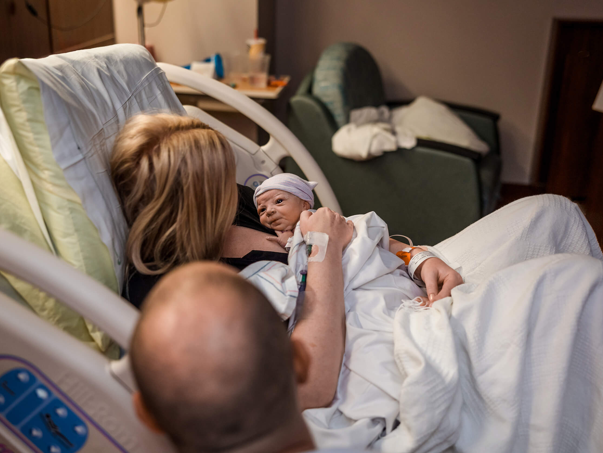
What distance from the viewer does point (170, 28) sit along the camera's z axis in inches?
122

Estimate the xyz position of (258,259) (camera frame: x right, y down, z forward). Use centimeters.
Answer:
(-9, 7, 110)

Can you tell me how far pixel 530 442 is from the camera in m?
0.86

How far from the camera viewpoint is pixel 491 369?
2.91ft

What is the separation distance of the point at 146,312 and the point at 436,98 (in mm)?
3646

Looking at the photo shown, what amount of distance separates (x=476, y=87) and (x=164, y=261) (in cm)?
333

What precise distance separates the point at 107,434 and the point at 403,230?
208cm

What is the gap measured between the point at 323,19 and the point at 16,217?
321cm

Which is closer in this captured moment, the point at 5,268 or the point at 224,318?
the point at 224,318

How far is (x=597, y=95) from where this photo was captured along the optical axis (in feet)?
11.2

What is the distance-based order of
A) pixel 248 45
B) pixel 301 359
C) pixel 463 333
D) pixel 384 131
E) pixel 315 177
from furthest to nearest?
pixel 248 45 > pixel 384 131 > pixel 315 177 > pixel 463 333 > pixel 301 359

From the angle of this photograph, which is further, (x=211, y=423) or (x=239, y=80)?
(x=239, y=80)

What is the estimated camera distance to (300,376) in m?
0.68

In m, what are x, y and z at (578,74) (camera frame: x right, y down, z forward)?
(1.90, -1.04, 3.52)

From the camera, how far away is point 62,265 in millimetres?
769

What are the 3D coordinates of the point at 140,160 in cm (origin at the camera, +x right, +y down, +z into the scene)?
(-31, -13, 100)

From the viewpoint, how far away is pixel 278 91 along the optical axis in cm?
276

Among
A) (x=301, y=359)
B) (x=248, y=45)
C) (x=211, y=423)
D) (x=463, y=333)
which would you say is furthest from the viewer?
(x=248, y=45)

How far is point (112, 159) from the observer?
105 cm

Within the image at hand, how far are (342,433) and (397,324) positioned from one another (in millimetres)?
232

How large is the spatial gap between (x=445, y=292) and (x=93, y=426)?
75 centimetres

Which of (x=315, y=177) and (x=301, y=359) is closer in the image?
(x=301, y=359)

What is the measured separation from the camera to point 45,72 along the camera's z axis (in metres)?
0.97
